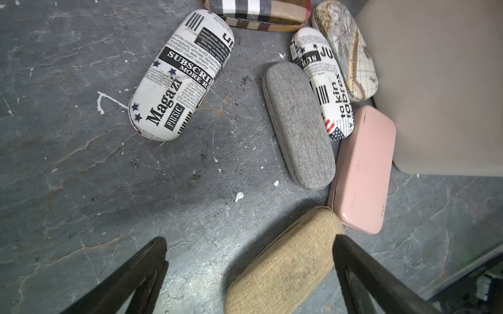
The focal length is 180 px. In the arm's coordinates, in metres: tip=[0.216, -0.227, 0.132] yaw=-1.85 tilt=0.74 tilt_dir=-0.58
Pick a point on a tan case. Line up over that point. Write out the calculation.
Tan case: at (283, 260)
Going straight down, the gripper lands at: (223, 219)
Offset right in the image ~ 0.062 m
Offset up in the image ~ -0.037 m
Image right, in the arm's axes = (cos(yaw), sin(yaw)) = (cos(-1.85), sin(-1.85)) = (-0.276, -0.961)
Image up, in the arm's axes = (-sin(yaw), cos(yaw)) = (0.961, -0.276)
Move = offset right * image right + offset up * image up = 0.062 * (-0.276, -0.961) + (-0.037) * (0.961, -0.276) = (-0.053, -0.049) m
New position = tip + move = (0.216, -0.227) + (-0.053, -0.049) = (0.163, -0.276) m
Distance to move = sqrt((-0.053)**2 + (-0.049)**2) = 0.072 m
Lined up before moving (within 0.02 m)? 0.072 >= 0.02, so no
